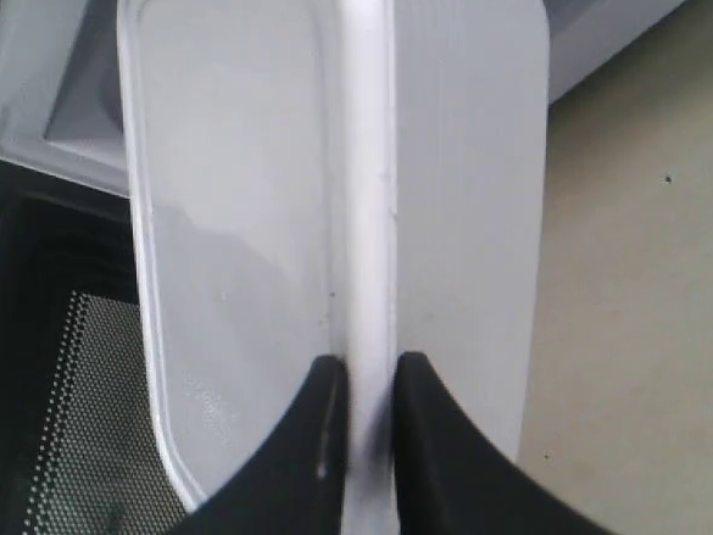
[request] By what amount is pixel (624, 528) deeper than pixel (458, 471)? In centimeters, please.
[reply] 16.1
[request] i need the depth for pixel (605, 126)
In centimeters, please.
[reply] 30.5
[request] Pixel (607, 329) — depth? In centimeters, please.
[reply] 27.0
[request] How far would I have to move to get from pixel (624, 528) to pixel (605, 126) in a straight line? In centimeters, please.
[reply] 18.7
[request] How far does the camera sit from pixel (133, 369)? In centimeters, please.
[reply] 31.8
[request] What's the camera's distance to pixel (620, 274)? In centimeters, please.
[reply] 27.2
